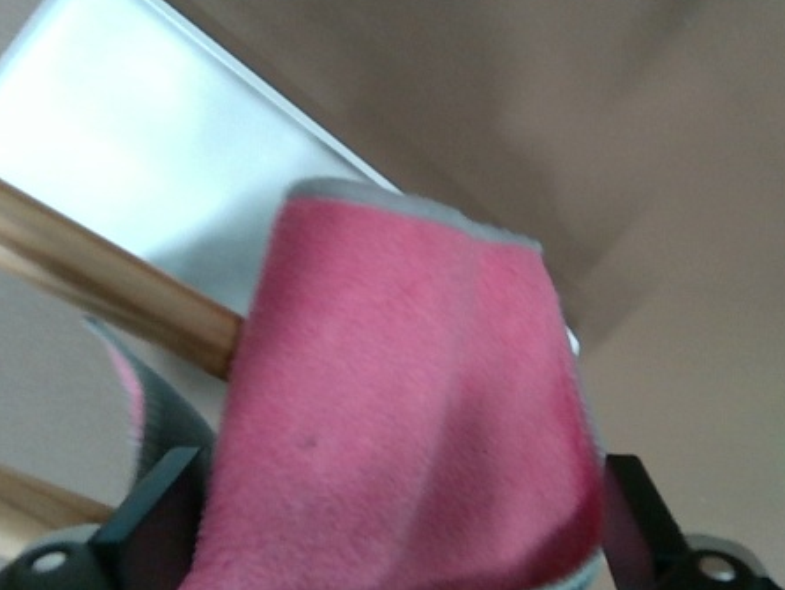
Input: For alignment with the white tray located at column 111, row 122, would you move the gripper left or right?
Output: Left
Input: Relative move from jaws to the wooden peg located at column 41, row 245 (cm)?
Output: Left 6.6 cm, up 6.3 cm, back 3.2 cm
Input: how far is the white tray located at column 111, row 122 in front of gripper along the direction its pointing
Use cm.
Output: 5.4 cm
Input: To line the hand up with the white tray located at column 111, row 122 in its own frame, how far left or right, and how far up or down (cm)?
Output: Left 9.5 cm, up 9.3 cm
